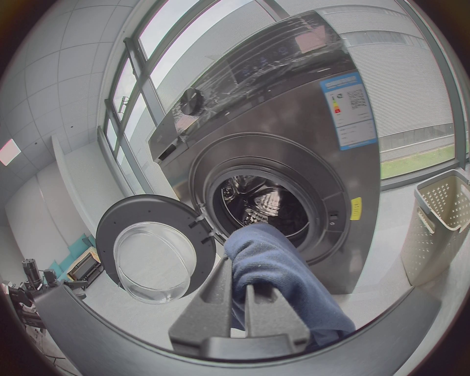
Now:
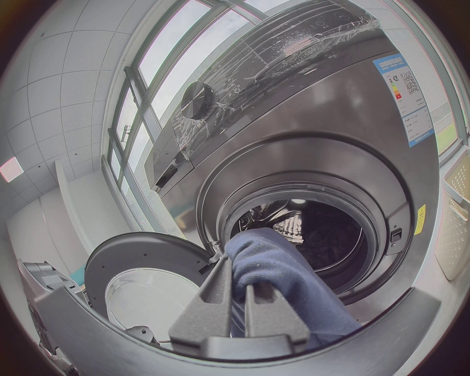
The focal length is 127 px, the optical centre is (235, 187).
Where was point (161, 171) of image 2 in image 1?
[163, 148]
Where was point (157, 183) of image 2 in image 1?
[159, 157]
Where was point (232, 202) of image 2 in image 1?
[214, 174]
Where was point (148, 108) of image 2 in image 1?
[147, 80]
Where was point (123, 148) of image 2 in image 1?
[120, 119]
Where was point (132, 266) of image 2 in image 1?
[138, 221]
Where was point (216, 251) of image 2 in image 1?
[202, 212]
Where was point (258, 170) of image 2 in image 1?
[231, 154]
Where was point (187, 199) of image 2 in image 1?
[182, 170]
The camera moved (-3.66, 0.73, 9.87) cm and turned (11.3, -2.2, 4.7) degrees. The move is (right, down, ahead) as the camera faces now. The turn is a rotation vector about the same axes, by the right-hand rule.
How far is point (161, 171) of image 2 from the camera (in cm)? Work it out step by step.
Same point in image 1: (163, 148)
Lens distortion: too large to triangulate
Estimated depth ≈ 27.4 cm
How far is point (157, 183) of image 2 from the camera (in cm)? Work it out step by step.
Same point in image 1: (159, 157)
Lens distortion: too large to triangulate
Estimated depth ≈ 31.0 cm
